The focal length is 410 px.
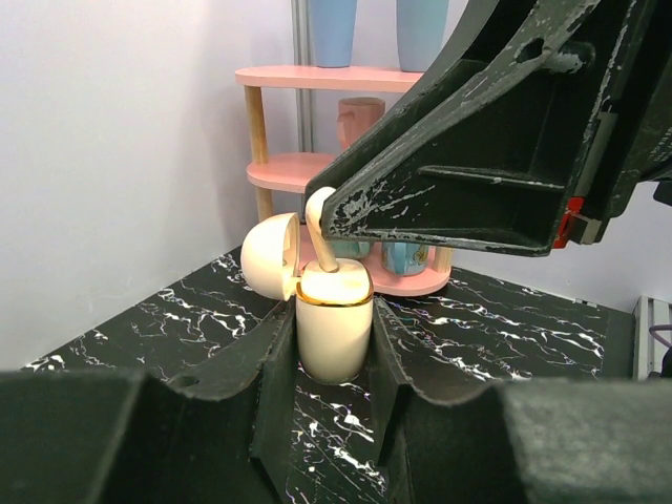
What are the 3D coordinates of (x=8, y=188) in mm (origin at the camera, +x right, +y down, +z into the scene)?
(-419, -86, 516)

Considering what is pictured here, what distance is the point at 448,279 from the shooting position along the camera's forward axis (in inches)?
30.89

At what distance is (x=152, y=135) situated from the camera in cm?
66.1

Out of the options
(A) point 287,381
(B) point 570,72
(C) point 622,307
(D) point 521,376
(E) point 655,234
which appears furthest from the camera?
(C) point 622,307

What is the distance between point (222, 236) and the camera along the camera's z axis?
2.823ft

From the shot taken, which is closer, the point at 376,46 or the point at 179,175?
the point at 179,175

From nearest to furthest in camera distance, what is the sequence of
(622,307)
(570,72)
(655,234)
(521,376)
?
1. (570,72)
2. (521,376)
3. (655,234)
4. (622,307)

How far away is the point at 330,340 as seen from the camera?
111 mm

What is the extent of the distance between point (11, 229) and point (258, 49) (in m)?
0.530

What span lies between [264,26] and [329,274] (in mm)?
818

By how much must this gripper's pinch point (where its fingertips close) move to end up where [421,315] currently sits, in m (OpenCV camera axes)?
(0.144, 0.081, 0.542)

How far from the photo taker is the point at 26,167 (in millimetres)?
525

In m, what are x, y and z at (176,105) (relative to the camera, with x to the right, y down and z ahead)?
(-0.270, -0.252, 0.683)

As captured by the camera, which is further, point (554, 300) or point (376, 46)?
point (376, 46)

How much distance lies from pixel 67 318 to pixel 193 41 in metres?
0.490

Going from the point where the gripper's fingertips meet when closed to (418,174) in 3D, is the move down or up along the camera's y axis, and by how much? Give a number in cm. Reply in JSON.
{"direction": "up", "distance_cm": 4.5}

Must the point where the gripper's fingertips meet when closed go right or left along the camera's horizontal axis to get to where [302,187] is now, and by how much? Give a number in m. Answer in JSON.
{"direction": "left", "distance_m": 0.056}

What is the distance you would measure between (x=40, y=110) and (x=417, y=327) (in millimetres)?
612

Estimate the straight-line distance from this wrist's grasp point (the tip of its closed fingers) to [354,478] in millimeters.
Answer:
371

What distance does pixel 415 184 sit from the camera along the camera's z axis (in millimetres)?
132

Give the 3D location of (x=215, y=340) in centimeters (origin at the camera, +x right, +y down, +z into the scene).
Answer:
(-19.1, 13.3, 64.0)

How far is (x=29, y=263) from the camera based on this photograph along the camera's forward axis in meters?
0.561

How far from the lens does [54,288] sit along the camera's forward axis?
59.8 cm

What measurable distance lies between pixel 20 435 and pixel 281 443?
2.84 inches

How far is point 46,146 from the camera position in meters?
0.538

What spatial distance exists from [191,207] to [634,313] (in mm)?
830

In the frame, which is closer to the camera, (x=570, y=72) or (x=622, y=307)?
(x=570, y=72)
